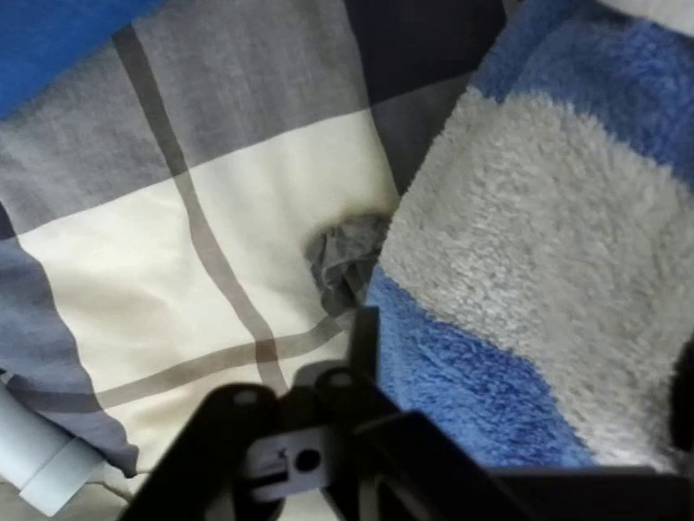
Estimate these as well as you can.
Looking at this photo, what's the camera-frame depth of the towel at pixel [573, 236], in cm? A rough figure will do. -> roughly 13 centimeters
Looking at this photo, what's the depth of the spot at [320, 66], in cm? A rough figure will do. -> roughly 21 centimeters
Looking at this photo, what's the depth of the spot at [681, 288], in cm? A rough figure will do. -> roughly 11 centimeters
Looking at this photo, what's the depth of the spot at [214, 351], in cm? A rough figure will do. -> roughly 25 centimeters
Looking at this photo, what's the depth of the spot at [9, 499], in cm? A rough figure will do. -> roughly 29 centimeters
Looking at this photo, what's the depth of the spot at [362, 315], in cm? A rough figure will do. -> roughly 15 centimeters
